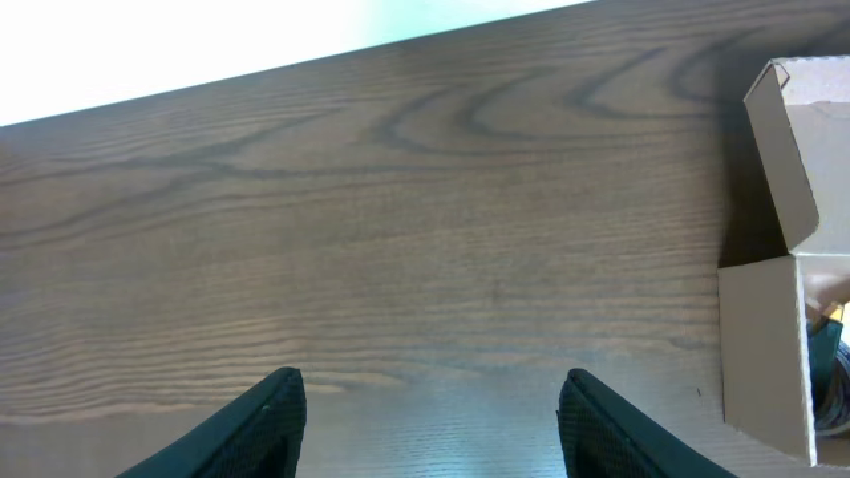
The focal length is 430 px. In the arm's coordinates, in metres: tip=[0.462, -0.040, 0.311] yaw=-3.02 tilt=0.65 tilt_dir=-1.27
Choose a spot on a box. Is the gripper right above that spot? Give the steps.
Box: pixel (777, 290)
Where the gripper would land: (470, 336)
Error right in the picture ≈ 0.218 m
Error up in the picture ≈ 0.039 m
Picture right, in the arm's axes = (cos(yaw), sin(yaw)) = (cos(-3.02), sin(-3.02)) = (-0.993, -0.121)
Picture up, in the arm's axes = (-sin(yaw), cos(yaw)) = (0.121, -0.993)
Move = error right · picture right + error up · picture up = 0.218 · (-0.993, -0.121) + 0.039 · (0.121, -0.993) = (-0.212, -0.065) m
New position = tip + move = (0.462, -0.040) + (-0.212, -0.065) = (0.250, -0.105) m
Length of the move = √((-0.212)² + (-0.065)²) = 0.222 m
Lined up (within 0.02 m)? 0.222 ≥ 0.02, so no
